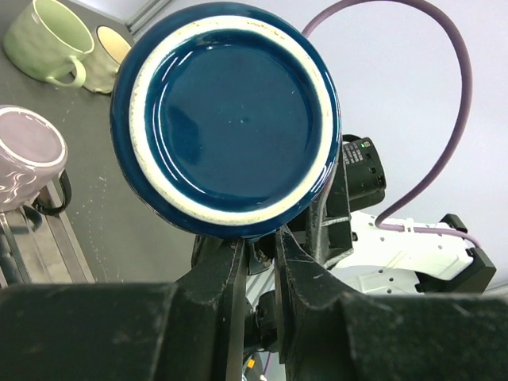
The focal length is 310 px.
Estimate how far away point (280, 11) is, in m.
0.735
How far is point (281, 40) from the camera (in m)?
0.107
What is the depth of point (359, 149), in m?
0.291
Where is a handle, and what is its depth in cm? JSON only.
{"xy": [80, 77], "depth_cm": 44.1}
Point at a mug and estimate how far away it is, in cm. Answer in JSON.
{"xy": [32, 146], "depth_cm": 31.4}
